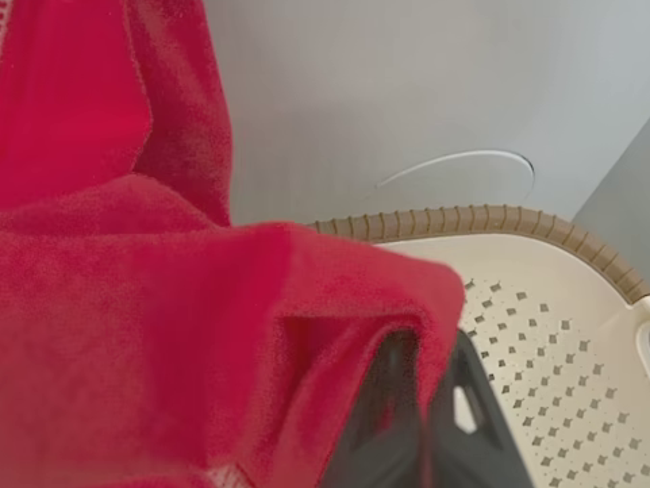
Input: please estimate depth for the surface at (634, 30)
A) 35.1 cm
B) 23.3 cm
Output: B
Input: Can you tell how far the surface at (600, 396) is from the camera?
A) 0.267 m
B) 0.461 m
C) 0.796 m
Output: A
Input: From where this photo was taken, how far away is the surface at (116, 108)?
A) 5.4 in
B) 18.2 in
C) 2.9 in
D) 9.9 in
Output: A
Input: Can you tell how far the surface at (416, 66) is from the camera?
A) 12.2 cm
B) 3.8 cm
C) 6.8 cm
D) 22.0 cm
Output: D
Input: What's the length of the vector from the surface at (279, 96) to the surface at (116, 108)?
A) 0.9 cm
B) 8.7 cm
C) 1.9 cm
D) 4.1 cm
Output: B
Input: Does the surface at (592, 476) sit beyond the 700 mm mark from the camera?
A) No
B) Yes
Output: A
